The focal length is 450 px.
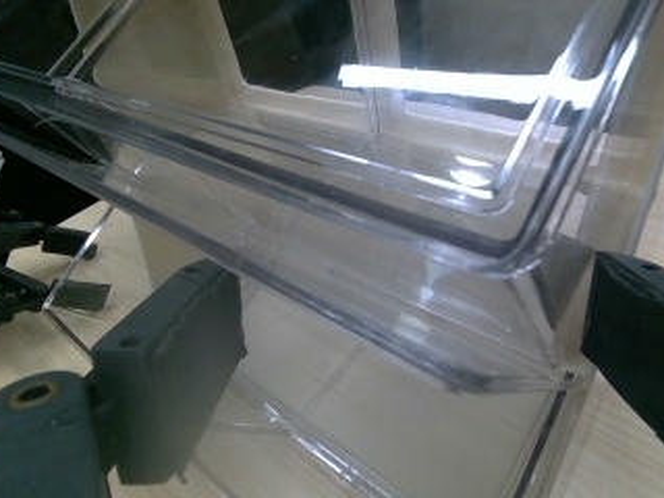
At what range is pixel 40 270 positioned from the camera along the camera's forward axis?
0.443m

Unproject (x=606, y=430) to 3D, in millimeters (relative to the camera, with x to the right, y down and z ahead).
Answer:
(143, 94, 220)

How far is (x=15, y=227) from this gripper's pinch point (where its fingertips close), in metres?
0.400

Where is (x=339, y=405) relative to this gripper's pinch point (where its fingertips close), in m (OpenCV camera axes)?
(-0.015, 0.086, 0.157)

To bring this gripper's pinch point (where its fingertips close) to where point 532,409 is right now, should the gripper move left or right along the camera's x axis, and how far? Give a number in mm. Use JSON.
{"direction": "right", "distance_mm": 91}

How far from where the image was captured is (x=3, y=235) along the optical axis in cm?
38.2

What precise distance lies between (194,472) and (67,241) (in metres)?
0.266

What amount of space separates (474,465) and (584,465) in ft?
0.176

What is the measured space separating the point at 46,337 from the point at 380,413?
0.279 metres

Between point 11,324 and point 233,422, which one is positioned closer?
point 233,422

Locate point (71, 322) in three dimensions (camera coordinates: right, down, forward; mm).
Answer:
(-200, 57, 368)

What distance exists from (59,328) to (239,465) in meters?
0.213

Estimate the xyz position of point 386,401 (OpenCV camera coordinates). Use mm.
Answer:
(33, 89, 262)

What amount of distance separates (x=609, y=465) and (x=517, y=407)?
1.97 inches

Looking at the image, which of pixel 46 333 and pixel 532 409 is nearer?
pixel 532 409

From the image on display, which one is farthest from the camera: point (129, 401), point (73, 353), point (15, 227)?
point (15, 227)

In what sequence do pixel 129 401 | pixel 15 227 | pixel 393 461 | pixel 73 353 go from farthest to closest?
pixel 15 227 → pixel 73 353 → pixel 393 461 → pixel 129 401

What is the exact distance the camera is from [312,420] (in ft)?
0.868

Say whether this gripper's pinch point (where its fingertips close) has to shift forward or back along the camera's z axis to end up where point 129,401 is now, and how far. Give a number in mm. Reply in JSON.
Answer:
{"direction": "back", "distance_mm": 40}

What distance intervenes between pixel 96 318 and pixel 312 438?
0.713 feet

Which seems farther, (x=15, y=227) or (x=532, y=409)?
(x=15, y=227)

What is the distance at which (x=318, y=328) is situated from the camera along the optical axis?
12.44 inches

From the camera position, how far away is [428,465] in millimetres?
230

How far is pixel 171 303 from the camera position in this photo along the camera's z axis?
8.1 centimetres

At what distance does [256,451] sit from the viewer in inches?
10.20

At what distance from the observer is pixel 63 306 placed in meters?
0.364

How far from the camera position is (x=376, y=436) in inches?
9.77
